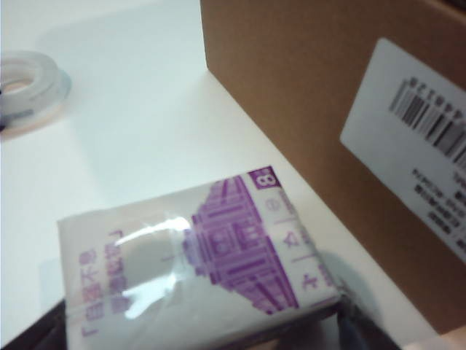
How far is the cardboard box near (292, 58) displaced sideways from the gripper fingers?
right by 2.8 centimetres
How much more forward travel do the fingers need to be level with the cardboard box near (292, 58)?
approximately 6.5 centimetres
